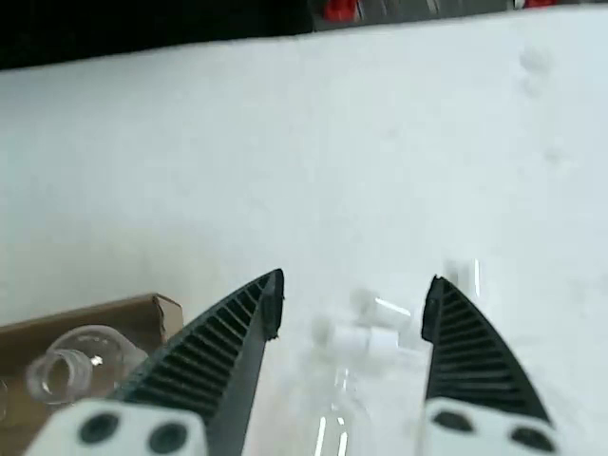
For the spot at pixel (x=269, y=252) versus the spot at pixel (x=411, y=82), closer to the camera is the spot at pixel (x=269, y=252).
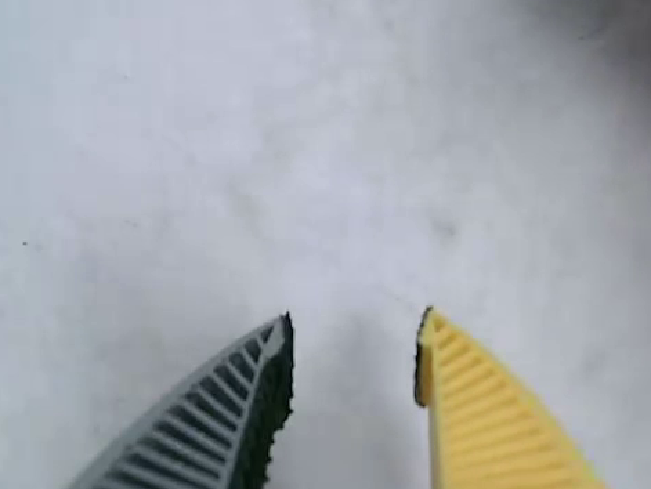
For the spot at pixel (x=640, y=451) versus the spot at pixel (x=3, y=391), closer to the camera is the spot at pixel (x=640, y=451).
